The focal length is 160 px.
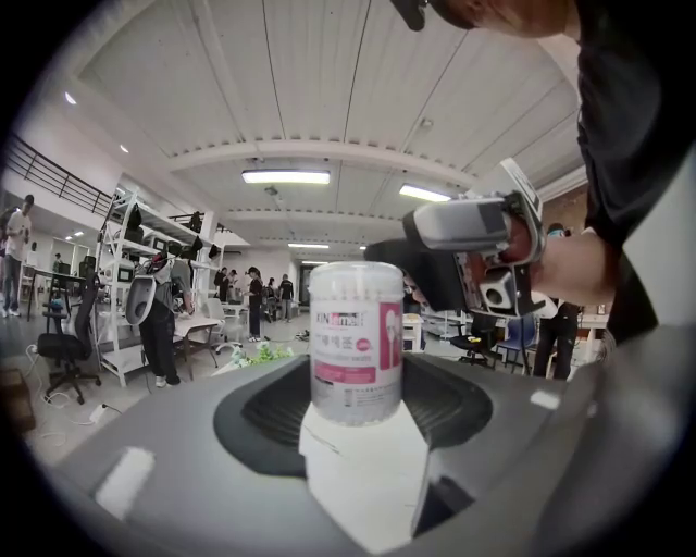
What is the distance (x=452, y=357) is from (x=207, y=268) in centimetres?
465.0

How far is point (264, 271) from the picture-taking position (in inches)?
216.02

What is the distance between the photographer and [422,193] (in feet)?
6.808

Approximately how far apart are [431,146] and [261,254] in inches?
225.73

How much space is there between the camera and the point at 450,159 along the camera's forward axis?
175.7cm

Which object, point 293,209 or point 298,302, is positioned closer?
point 293,209

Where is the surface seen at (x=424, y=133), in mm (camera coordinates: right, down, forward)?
(869, -1664, 1436)

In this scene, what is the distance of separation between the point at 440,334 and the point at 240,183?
16.898ft

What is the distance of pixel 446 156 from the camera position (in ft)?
5.654

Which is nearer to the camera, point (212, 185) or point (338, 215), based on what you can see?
point (212, 185)

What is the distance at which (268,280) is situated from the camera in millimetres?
5470

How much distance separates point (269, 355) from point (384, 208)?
11.569 ft

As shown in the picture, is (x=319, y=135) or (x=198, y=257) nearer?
(x=319, y=135)

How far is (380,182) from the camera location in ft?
8.145

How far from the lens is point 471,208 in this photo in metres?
0.078

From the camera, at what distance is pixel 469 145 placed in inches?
56.60

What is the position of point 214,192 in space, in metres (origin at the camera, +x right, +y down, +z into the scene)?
(-2.651, -1.649, 2.441)
